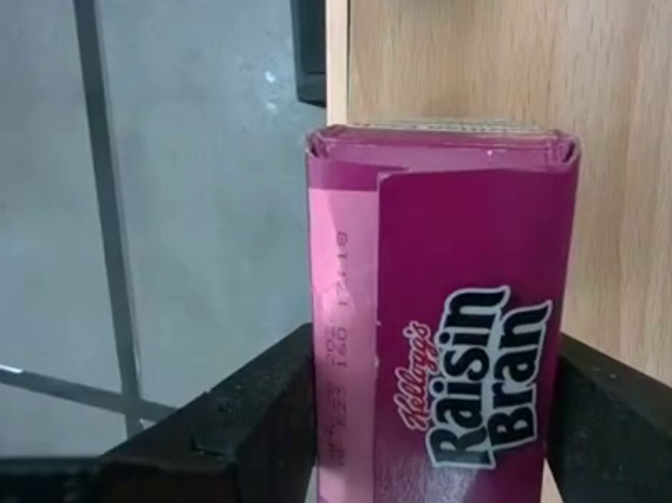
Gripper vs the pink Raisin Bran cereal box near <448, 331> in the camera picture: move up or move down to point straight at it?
Up
